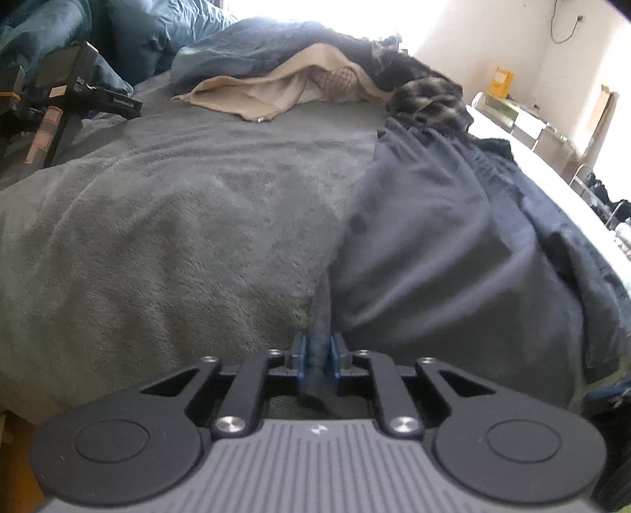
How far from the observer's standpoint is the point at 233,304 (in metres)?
0.169

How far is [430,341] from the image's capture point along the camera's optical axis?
0.553 ft

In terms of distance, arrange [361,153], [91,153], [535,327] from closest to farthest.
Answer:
1. [535,327]
2. [91,153]
3. [361,153]

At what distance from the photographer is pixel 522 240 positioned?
257mm

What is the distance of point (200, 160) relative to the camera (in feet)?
0.845

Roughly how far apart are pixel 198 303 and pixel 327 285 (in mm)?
78

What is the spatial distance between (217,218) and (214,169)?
73 mm

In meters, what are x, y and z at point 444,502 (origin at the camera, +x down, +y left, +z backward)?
(0.041, -0.023, -0.037)

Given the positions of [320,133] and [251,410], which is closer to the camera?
[251,410]

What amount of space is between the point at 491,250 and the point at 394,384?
20.8 centimetres

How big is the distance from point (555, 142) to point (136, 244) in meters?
2.364

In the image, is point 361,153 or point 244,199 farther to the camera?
point 361,153

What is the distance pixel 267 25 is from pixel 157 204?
1.884 ft

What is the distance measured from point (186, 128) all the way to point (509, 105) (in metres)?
2.340

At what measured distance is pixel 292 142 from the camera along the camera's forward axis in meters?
0.328

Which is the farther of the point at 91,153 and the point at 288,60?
the point at 288,60

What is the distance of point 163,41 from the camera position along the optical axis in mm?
442

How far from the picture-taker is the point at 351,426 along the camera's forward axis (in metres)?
0.063

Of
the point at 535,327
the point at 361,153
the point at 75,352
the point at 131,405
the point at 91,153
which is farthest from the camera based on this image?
the point at 361,153

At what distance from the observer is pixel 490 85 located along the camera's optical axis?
1.755m

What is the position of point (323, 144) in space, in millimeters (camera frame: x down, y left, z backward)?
(-158, -7, -343)

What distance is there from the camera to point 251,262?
18.9 cm

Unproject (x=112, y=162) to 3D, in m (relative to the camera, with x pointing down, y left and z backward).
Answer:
(-0.109, 0.203, -0.226)
